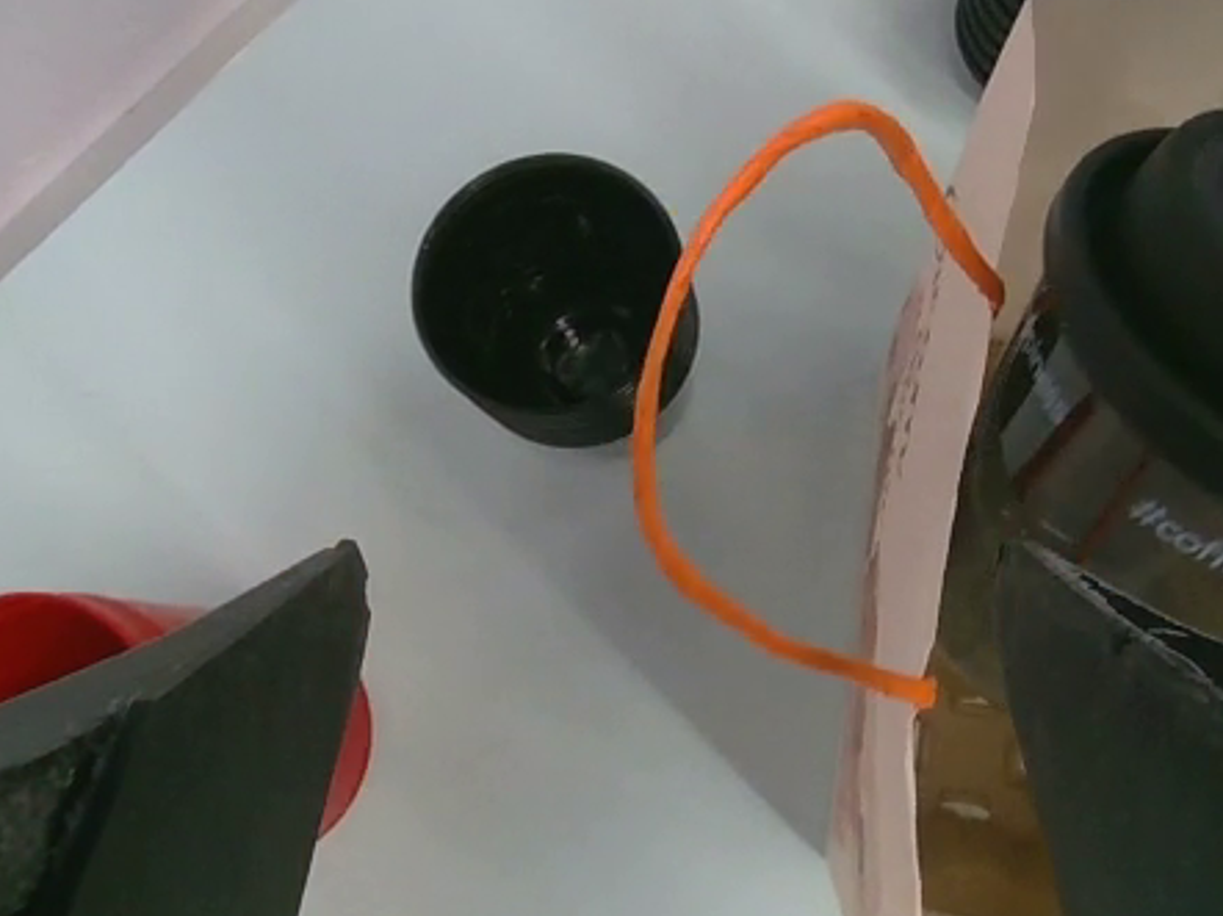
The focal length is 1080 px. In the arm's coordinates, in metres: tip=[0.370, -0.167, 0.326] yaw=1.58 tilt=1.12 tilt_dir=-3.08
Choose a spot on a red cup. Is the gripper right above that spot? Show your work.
Red cup: pixel (4, 646)
Going straight down, the gripper lands at: (772, 664)
Error right in the image ≈ -0.254 m
Error up in the image ≈ 0.003 m
Image right, in the arm's axes = (cos(yaw), sin(yaw)) = (cos(1.58), sin(1.58)) = (-0.009, 1.000)
Image up, in the arm's axes = (-sin(yaw), cos(yaw)) = (-1.000, -0.009)
Move = error right × image right + error up × image up = -0.254 × (-0.009, 1.000) + 0.003 × (-1.000, -0.009) = (-0.001, -0.254) m
New position = tip + move = (0.370, -0.167) + (-0.001, -0.254) = (0.369, -0.421) m
Length of the move = √((-0.001)² + (-0.254)²) = 0.254 m
Lined up (within 0.02 m)? 0.254 ≥ 0.02, so no
